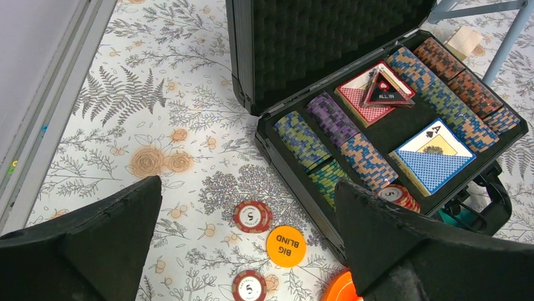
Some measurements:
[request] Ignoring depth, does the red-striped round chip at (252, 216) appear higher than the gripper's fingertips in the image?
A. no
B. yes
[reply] A
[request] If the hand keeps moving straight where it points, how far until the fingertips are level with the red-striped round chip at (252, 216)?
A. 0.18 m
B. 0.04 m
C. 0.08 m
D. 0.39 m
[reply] C
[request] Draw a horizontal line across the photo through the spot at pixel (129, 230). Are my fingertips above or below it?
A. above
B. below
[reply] A
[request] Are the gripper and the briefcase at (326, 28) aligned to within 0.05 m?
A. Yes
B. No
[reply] B
